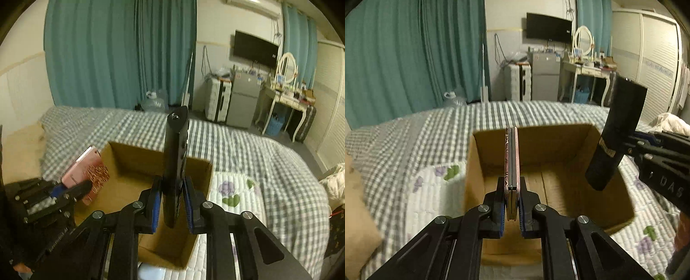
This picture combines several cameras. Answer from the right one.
Can you tell how far the pink case located at (512, 158) is from the camera? 0.09 m.
Figure out whether the open cardboard box located at (560, 149) or the surface at (522, 220) is nearer the camera. The surface at (522, 220).
Of the surface at (570, 47) and the surface at (590, 94), which is a longer way from the camera? The surface at (590, 94).
Which is nearer to us in this shot, the surface at (450, 81) or the surface at (589, 88)? The surface at (450, 81).
